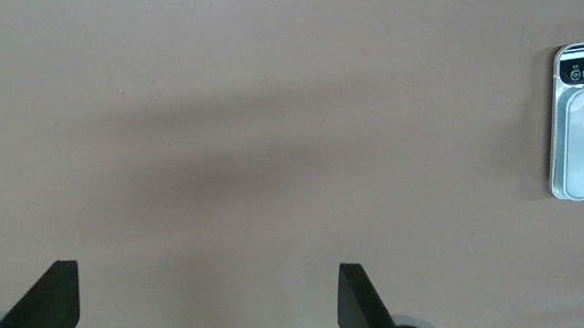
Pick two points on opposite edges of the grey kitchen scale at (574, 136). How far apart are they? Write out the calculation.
True size ≈ 19.6 cm
Opposite edges: (574, 44), (574, 199)
Size in pixels = 199 - 44 = 155 px
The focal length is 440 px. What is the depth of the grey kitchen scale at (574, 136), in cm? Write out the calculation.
Distance from the camera = focal length · true size / size in pixels = 440 · 19.6 / 155 = 55.6 cm
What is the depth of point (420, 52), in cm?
53.7
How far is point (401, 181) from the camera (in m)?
0.58
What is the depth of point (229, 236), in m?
0.59
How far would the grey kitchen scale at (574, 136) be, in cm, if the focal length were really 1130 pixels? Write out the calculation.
Distance from the camera = focal length · true size / size in pixels = 1130 · 19.6 / 155 = 142.9 cm
